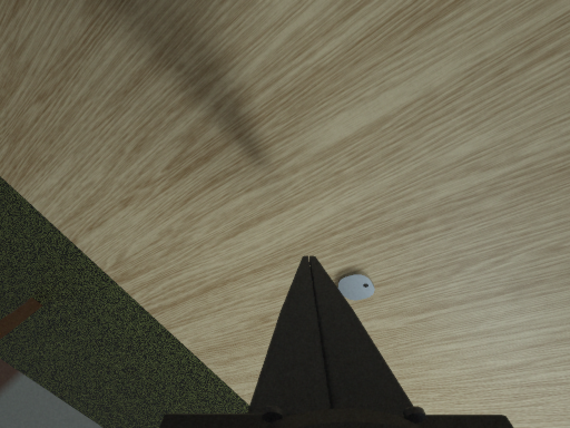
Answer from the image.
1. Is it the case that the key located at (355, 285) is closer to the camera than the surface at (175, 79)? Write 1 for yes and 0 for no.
0
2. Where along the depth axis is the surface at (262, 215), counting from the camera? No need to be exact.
It's 19 cm away.
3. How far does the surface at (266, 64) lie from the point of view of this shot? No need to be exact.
I'd say 14 cm.
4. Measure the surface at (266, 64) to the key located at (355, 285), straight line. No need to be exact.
Around 16 cm.
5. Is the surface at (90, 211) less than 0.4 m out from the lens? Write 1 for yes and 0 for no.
1
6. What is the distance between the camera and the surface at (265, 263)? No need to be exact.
Depth: 21 cm.
